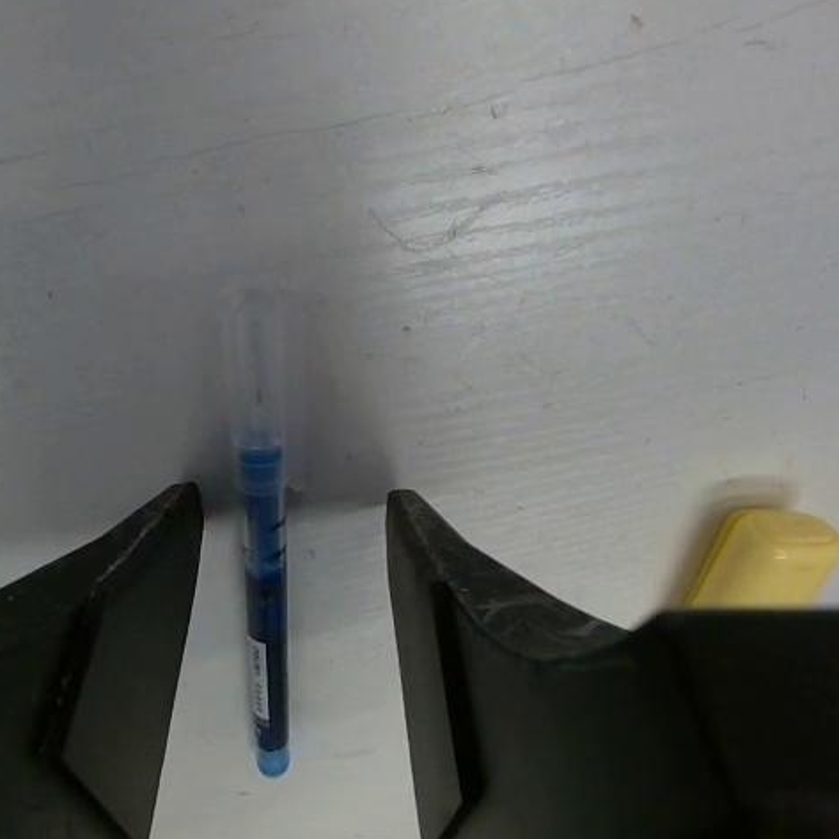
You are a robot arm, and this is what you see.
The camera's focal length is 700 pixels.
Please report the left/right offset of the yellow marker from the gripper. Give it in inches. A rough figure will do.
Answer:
4 right
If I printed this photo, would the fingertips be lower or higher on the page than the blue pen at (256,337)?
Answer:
lower
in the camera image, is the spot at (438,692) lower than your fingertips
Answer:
yes
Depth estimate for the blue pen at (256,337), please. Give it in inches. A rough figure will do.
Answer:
5
